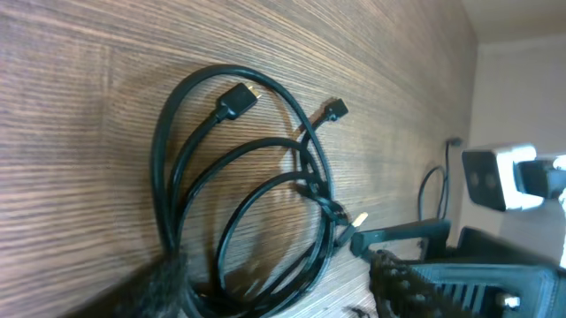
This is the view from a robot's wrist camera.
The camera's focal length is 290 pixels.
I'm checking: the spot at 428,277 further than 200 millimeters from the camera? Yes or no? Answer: no
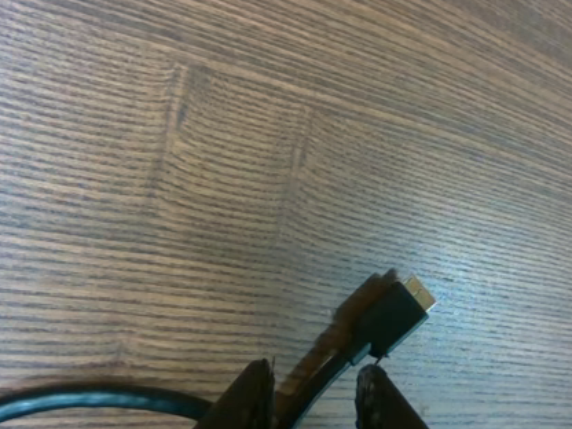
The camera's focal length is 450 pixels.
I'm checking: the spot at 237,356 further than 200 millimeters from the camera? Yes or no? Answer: no
